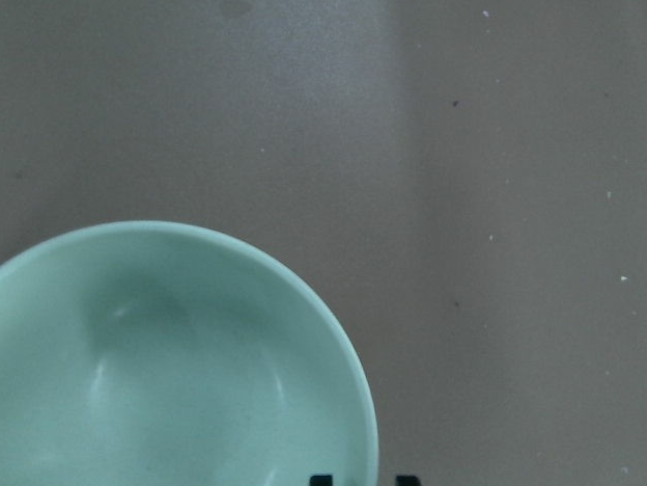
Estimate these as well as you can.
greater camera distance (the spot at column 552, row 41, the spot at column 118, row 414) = the spot at column 552, row 41
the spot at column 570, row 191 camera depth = 8.2 inches
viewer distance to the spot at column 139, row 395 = 7.2 inches
